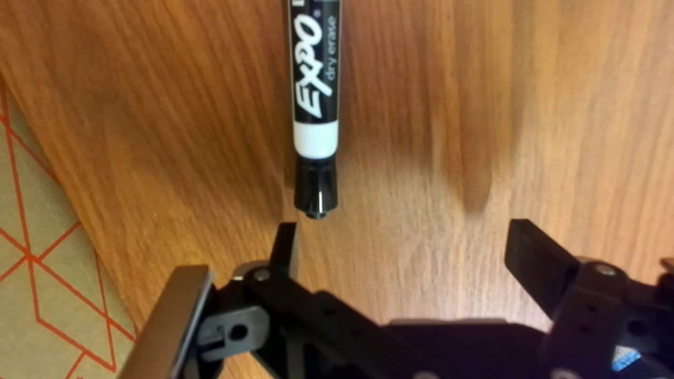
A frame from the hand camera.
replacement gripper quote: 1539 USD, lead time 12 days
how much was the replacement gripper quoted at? 1539 USD
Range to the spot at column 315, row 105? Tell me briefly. That's 13.9 cm.
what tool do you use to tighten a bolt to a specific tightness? a torque wrench
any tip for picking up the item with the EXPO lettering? Grip it across the barrel rather than by the cap, so the cap doesn't pull off.
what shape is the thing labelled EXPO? It's a long, thin cylinder that narrows at the capped end.
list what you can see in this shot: A dry erase marker, a wood-grain tabletop, a black gripper, and a beige surface with red lines at the left.
